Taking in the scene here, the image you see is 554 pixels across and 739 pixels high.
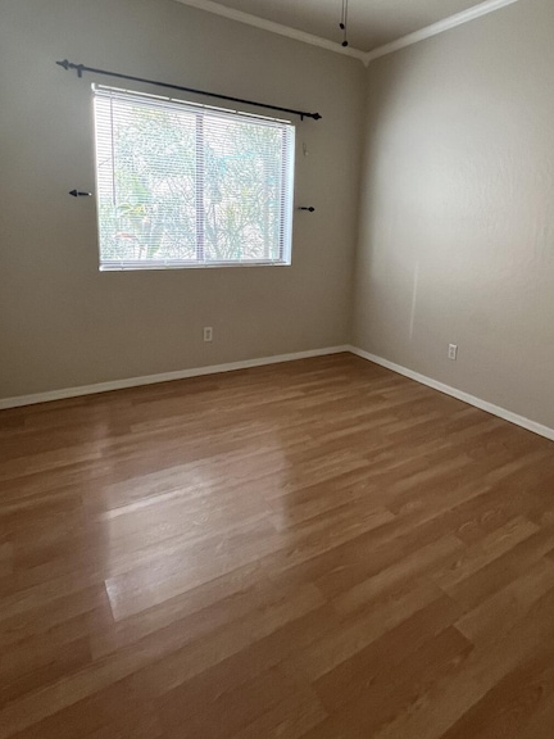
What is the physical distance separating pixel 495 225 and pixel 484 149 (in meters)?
0.54

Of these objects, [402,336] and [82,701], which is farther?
[402,336]

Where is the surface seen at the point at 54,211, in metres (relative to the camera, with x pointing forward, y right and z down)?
(2.76, -1.41, -1.04)

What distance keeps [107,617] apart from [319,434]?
1.42m

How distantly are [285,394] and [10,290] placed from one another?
1.91 m

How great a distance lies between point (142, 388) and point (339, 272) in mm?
2003

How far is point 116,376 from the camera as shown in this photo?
10.8 feet

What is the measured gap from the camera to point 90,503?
2112 mm

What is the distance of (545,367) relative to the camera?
2.54 m

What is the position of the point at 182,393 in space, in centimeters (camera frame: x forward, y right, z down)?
(327, -67, 13)

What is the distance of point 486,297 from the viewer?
9.26ft

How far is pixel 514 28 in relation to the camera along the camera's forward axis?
88.1 inches

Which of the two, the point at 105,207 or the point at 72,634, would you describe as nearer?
the point at 72,634

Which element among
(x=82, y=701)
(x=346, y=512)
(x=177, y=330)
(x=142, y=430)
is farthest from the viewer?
(x=177, y=330)

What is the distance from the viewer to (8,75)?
2.42 m

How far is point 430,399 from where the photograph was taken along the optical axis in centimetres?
316

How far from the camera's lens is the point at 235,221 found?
3.36 metres

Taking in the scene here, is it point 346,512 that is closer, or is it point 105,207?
point 346,512

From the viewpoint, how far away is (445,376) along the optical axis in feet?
10.7

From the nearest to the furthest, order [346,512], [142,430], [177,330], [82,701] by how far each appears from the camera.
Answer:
[82,701]
[346,512]
[142,430]
[177,330]

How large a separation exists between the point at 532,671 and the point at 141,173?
10.7 ft

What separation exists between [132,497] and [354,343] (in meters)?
2.69

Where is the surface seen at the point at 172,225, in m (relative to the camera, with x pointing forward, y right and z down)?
(3.14, -0.77, -1.10)
